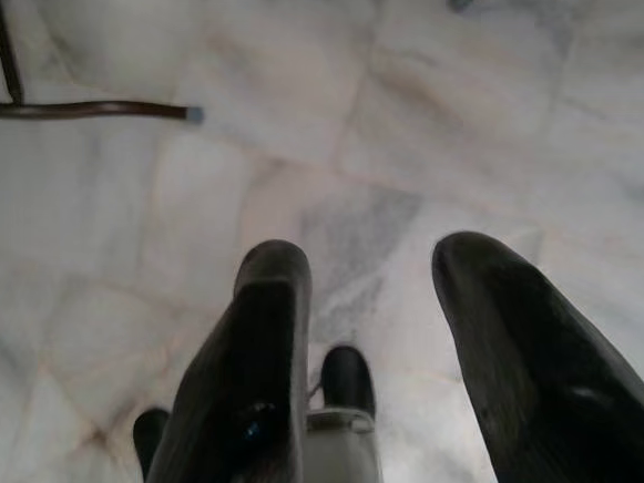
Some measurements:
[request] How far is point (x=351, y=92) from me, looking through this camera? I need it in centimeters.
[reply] ~67.0 centimeters
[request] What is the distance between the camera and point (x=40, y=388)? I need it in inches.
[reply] ~26.3 inches
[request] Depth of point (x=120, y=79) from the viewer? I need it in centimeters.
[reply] ~74.7 centimeters
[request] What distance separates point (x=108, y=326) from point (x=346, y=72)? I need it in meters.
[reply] ~0.524 meters
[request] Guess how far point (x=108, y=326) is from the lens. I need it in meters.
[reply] ~0.667 meters
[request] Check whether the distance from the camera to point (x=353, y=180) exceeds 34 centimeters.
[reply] yes
